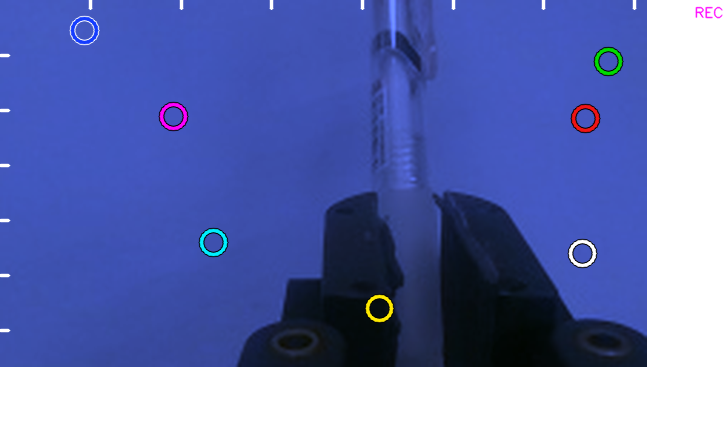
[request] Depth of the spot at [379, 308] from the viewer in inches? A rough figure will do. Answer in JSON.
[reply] {"value_in": 3}
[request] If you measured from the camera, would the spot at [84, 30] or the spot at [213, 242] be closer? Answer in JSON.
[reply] {"value": "spot at [213, 242]"}
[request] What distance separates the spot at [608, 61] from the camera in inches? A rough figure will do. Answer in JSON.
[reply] {"value_in": 9}
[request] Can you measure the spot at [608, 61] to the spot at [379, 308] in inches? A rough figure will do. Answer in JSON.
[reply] {"value_in": 7}
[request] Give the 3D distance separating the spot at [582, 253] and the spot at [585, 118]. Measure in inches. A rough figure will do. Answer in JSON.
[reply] {"value_in": 2}
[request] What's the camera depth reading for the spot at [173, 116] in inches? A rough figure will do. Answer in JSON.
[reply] {"value_in": 7}
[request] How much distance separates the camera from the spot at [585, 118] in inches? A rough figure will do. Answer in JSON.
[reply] {"value_in": 8}
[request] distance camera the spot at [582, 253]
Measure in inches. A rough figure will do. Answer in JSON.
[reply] {"value_in": 7}
